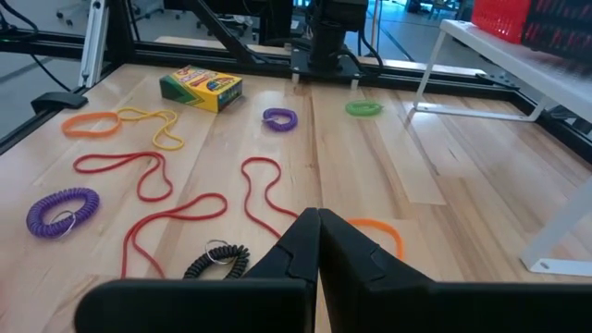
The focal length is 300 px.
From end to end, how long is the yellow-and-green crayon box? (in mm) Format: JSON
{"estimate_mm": 109}
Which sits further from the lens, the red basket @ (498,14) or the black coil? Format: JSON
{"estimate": "red basket"}
